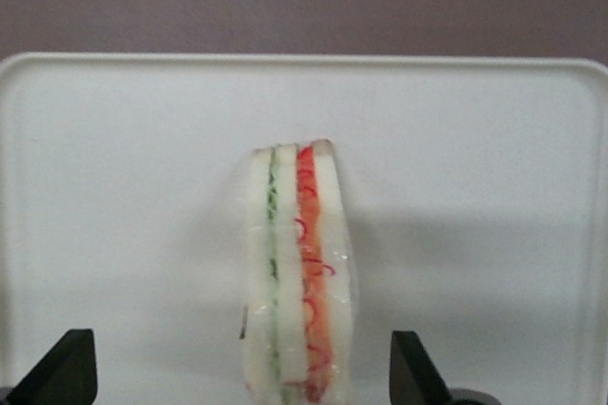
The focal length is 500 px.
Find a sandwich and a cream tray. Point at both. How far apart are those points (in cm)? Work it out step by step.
Sandwich: at (300, 280), depth ~ 23.6 cm
Cream tray: at (101, 185), depth ~ 30.3 cm
Offset across the image ~ 12.6 cm
Depth offset = 30.3 - 23.6 = 6.7 cm
Distance = sqrt(offset across the image**2 + depth offset**2) = sqrt(12.6**2 + 6.7**2) = 14.3 cm
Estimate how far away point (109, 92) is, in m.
0.297
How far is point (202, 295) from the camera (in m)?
0.309
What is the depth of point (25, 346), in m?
0.315
